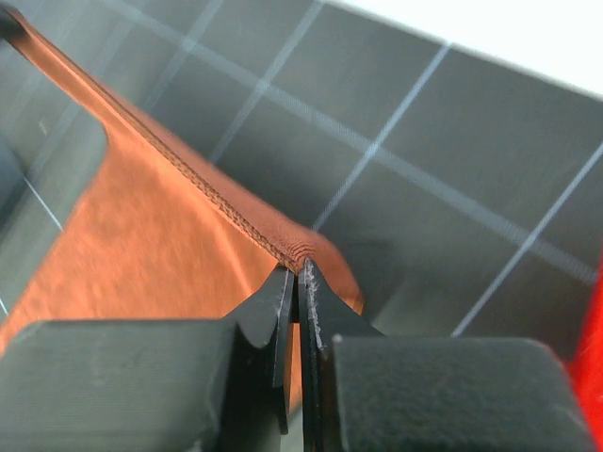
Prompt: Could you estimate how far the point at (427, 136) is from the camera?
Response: about 0.22 metres

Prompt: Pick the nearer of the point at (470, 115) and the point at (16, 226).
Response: the point at (470, 115)

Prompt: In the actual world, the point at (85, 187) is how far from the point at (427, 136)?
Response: about 0.32 metres

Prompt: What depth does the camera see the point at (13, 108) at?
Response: about 0.45 metres

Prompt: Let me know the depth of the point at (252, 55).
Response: about 0.30 metres

